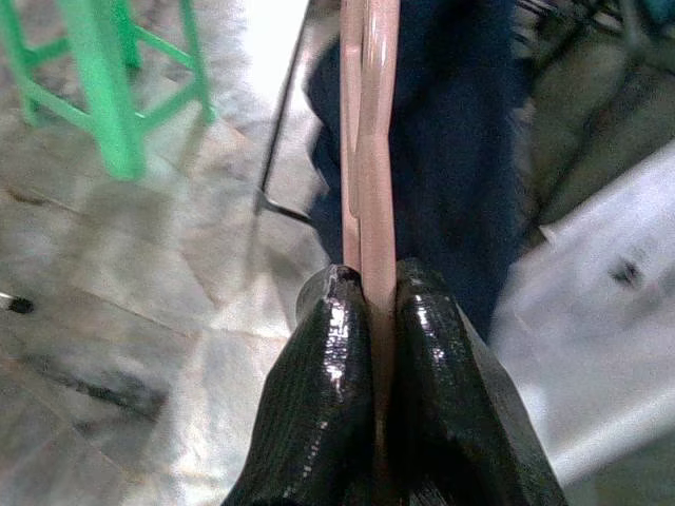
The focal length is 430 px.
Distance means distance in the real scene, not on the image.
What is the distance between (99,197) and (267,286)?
1.363 ft

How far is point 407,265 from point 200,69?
1039 mm

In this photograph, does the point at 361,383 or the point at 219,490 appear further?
the point at 219,490

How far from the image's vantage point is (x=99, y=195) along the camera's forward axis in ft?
3.03

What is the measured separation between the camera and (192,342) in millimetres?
807

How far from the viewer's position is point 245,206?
1.00 metres

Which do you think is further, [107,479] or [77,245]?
[77,245]

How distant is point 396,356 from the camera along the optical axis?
7.1 centimetres

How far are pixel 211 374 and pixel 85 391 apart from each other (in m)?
0.21

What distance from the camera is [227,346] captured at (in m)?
0.81

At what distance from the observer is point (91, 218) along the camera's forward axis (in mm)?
890

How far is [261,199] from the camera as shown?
1010 millimetres

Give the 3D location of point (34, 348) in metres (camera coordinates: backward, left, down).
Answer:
(-0.762, 0.551, 0.180)

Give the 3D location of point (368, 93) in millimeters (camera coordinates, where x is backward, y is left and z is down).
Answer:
(-85, -6, -31)

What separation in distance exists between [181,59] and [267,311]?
66.9 cm

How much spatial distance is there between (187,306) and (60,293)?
237 mm

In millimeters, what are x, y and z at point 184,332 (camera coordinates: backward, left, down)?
(-812, 298, 161)

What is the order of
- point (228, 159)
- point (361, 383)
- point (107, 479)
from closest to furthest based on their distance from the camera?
1. point (361, 383)
2. point (107, 479)
3. point (228, 159)

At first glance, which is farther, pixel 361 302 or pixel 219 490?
pixel 219 490

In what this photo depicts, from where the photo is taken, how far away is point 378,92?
0.276 feet

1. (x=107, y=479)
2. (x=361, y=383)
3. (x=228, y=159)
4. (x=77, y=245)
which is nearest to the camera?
(x=361, y=383)

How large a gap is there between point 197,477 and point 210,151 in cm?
72.4

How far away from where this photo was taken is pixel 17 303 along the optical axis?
78.6 cm
